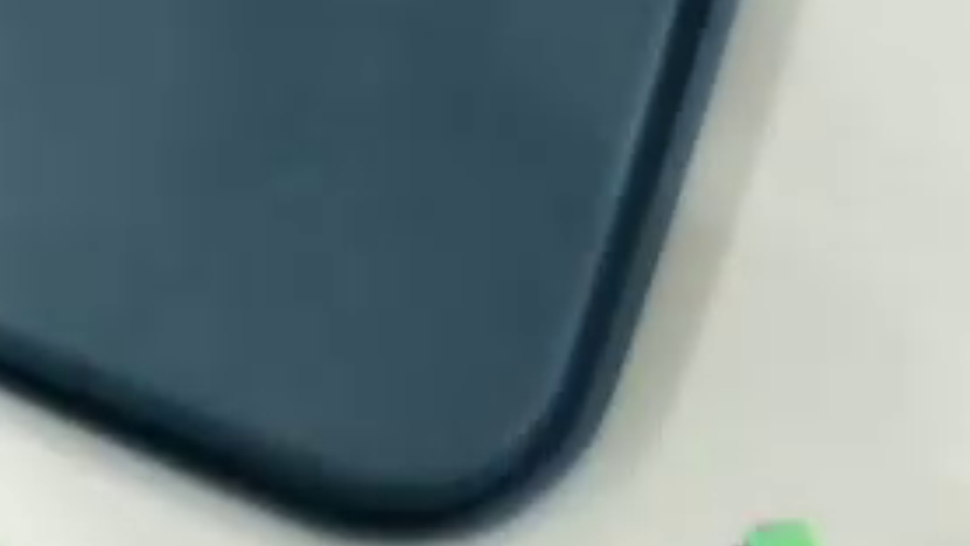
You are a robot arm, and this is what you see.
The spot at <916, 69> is 0.0cm above the table.
